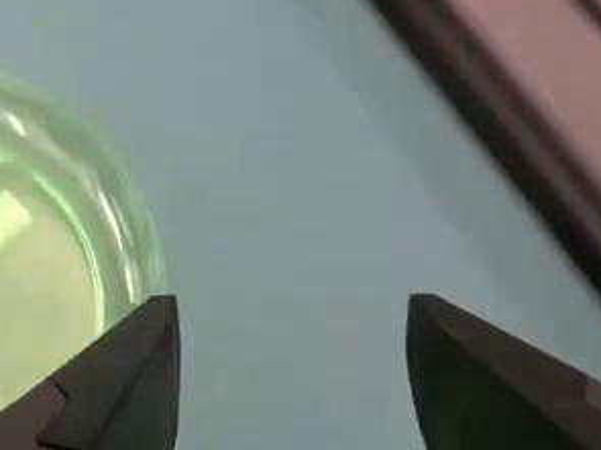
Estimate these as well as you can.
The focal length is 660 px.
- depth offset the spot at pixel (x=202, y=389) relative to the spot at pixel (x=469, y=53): -2.9 inches
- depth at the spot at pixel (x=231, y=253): 8.3 inches
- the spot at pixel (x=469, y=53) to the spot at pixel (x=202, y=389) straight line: 6.5 inches
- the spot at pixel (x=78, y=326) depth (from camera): 7.4 inches
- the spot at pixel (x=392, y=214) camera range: 9.1 inches
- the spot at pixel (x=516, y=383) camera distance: 3.0 inches
